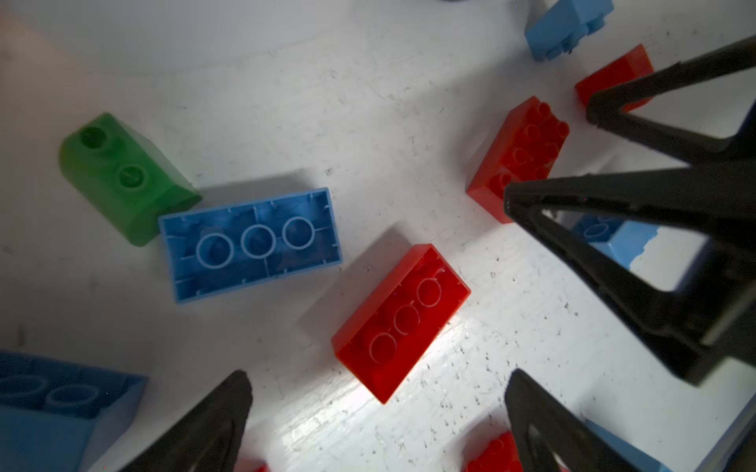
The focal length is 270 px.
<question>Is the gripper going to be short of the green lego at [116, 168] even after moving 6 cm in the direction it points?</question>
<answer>no</answer>
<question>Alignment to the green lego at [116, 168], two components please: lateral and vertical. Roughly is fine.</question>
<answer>left by 9 cm, up by 6 cm</answer>
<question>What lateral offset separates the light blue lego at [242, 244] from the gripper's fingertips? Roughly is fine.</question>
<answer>left by 5 cm</answer>
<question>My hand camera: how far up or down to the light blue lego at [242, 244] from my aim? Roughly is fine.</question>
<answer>up by 4 cm</answer>
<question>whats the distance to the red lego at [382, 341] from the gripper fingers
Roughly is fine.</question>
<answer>3 cm</answer>
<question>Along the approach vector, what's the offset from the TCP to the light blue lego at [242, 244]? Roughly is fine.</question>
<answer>3 cm</answer>
